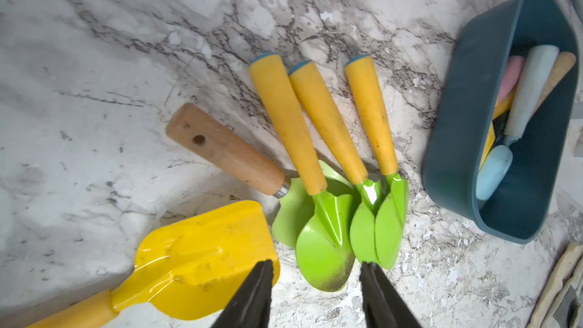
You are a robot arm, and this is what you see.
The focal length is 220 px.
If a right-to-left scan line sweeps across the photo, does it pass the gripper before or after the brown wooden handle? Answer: Before
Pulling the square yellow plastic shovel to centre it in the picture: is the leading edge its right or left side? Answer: Right
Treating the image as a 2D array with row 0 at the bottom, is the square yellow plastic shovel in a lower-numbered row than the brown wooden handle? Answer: Yes
